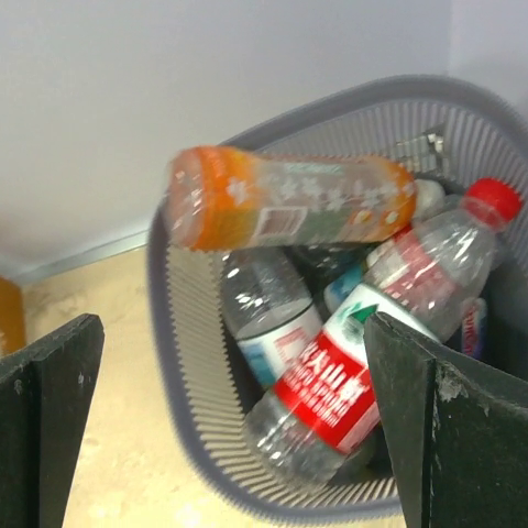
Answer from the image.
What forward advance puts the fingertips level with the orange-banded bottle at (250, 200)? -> 124 millimetres more.
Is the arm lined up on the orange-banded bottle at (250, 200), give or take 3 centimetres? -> no
